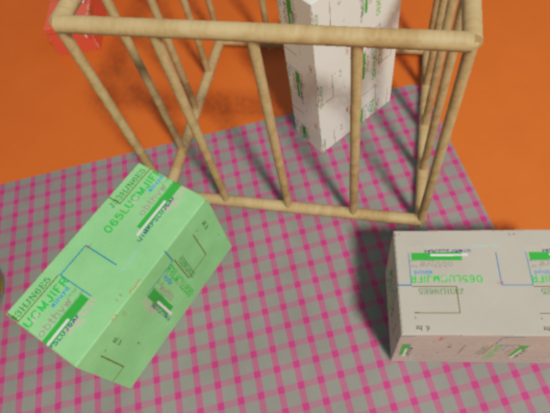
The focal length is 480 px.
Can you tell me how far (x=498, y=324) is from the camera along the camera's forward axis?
10.53 inches

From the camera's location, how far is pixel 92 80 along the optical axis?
297 mm

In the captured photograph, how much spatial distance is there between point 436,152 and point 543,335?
4.81 inches

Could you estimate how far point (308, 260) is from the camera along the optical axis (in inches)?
15.12

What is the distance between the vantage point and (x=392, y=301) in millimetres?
318

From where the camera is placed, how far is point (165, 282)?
33.1 cm

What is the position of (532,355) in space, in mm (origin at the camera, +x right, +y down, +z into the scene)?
(168, 97, 306)

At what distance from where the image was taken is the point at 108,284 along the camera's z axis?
12.05 inches

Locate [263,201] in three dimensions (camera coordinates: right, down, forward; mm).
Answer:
(-9, -4, 403)

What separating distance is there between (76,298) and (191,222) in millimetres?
84

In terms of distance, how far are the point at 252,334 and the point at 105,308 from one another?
11.3 centimetres

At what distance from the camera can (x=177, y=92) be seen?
0.29m

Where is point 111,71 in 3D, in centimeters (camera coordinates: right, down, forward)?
(-17.7, -14.6, 52.1)

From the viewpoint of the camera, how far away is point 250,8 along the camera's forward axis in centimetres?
54.4

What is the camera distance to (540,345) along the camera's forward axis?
0.920ft
